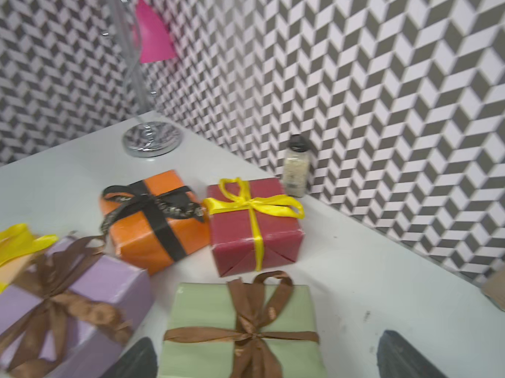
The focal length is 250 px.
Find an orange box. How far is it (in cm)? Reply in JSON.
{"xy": [155, 239], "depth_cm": 37.0}
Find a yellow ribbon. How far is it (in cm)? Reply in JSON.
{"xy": [273, 205], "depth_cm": 40.7}
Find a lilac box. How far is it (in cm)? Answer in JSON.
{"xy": [113, 282], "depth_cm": 30.0}
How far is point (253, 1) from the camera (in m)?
0.44
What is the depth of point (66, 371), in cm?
24.4
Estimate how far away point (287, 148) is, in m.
0.49
